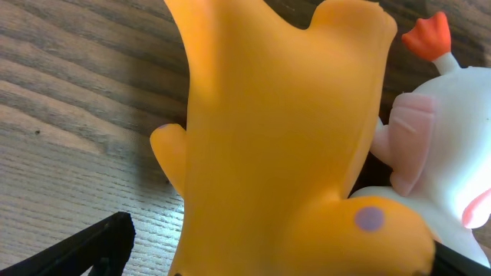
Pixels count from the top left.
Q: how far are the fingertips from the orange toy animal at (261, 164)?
3.5 cm
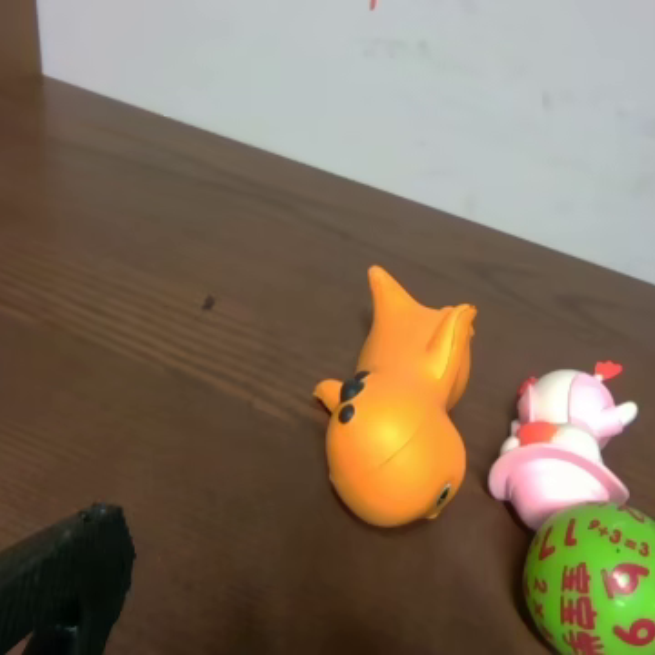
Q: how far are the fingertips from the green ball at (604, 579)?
16.0 cm
